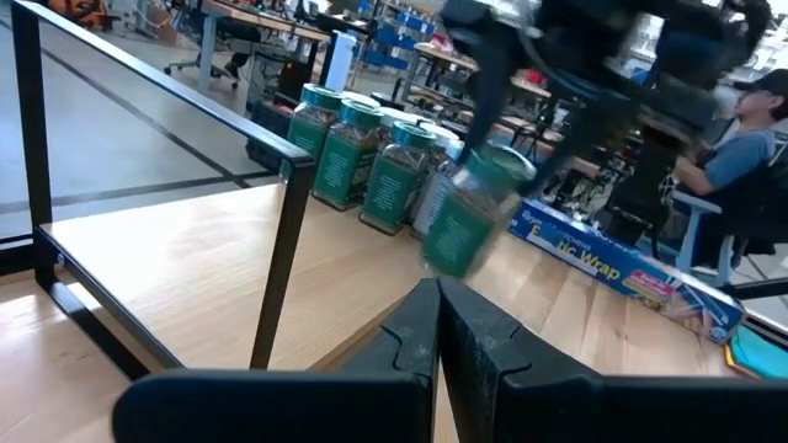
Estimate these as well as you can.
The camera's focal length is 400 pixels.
Is the arm lined up on the green-lidded spice jar at (351, 139), give or take 2.7 cm? Format: JSON
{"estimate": false}
Please report the up or down distance, in the wrist camera image, between the gripper's pointing line and the lid at (360, 115). (in cm) Format: JSON Use signs: + is up.
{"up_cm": 2.4}
How far should the hand move laterally to line up with the lid at (360, 115) (cm)? Format: JSON Count right as positive.
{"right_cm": -4.7}
From the tips of the fingers, how far forward along the approach axis is the lid at (360, 115) (cm)? Format: JSON
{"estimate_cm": 30.0}
How far in the gripper's pointing direction does the green-lidded spice jar at (351, 139) lie beyond the fingertips (cm)? Format: JSON
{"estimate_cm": 29.7}
